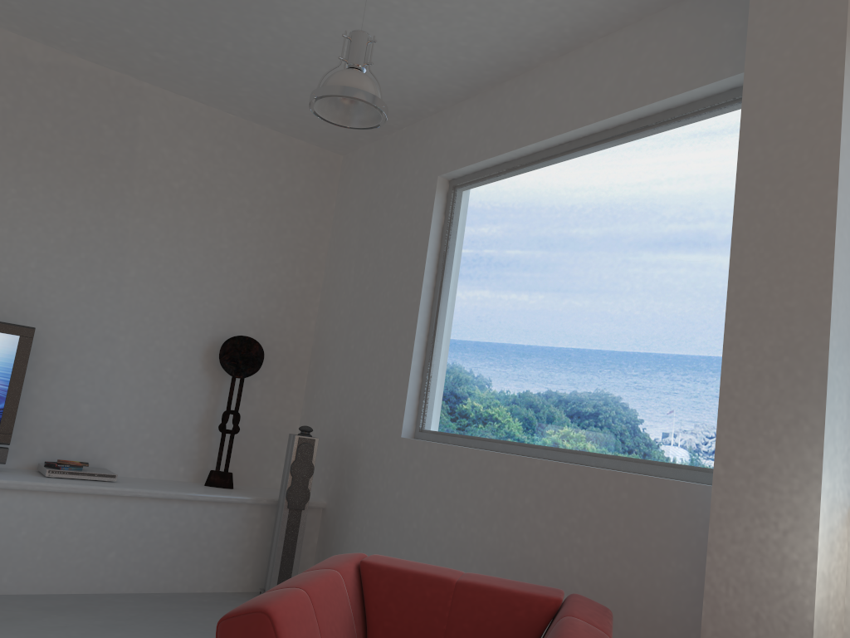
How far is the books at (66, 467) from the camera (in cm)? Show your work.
Edge pixels: (44, 465), (82, 468)
Physical span: about 25.2 cm
Span in pixels = sqrt((82 - 44)^2 + (468 - 465)^2) = 38 px
Focal length: about 740 px
Distance from the camera = focal length * physical span / span in pixels = 740 * 25.2 / 38 = 490.7 cm
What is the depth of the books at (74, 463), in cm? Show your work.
Edge pixels: (56, 461), (89, 464)
Physical span: about 22.0 cm
Span in pixels = sqrt((89 - 56)^2 + (464 - 461)^2) = 33 px
Distance from the camera = focal length * physical span / span in pixels = 740 * 22.0 / 33 = 493.3 cm
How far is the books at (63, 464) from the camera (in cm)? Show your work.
Edge pixels: (44, 464), (87, 465)
Physical span: about 28.5 cm
Span in pixels = sqrt((87 - 44)^2 + (465 - 464)^2) = 43 px
Distance from the camera = focal length * physical span / span in pixels = 740 * 28.5 / 43 = 490.5 cm
